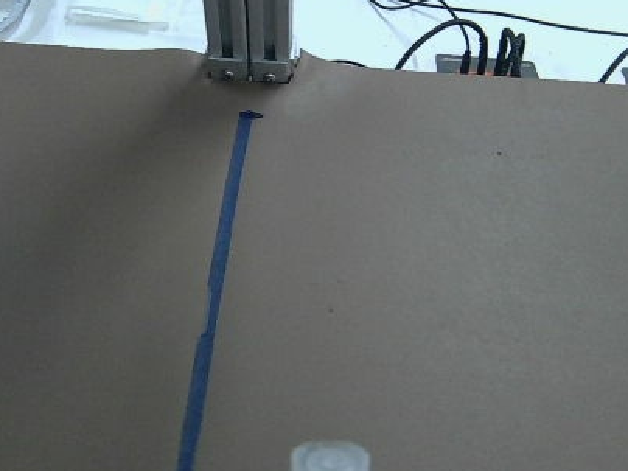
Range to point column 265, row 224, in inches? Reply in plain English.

Point column 265, row 224 has a depth from the camera of 18.9 in.

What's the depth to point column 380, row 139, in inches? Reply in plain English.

From where the picture was taken, point column 380, row 139 is about 20.6 in away.

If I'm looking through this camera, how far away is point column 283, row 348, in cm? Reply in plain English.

The distance from the camera to point column 283, row 348 is 43.5 cm.

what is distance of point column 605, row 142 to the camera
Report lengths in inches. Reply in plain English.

The distance from the camera to point column 605, row 142 is 20.8 in.

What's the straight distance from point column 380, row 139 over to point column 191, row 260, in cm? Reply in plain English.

Measured in 3D, the distance from point column 380, row 139 to point column 191, row 260 is 16.4 cm.

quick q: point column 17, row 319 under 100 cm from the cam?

Yes

